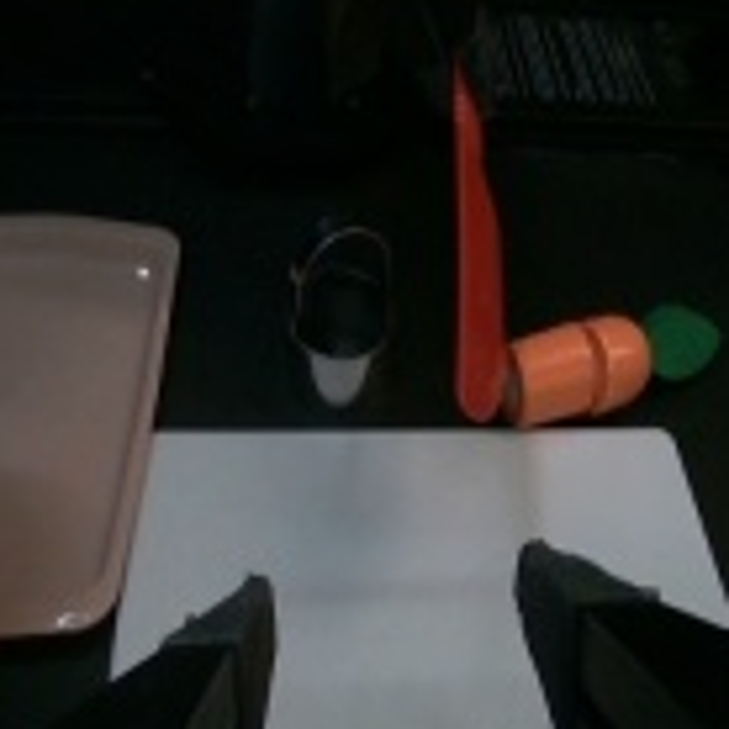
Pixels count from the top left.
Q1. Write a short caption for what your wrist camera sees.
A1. Toy carrot and knife beside a board

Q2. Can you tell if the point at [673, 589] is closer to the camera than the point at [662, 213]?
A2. Yes

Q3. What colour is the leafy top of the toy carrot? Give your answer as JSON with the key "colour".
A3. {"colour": "green"}

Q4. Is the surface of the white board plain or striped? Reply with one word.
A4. Plain

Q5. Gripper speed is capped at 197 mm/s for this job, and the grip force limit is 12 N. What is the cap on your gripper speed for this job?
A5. The gripper speed is capped at 197 mm/s.

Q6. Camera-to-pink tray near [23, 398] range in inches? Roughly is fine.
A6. ~16 inches

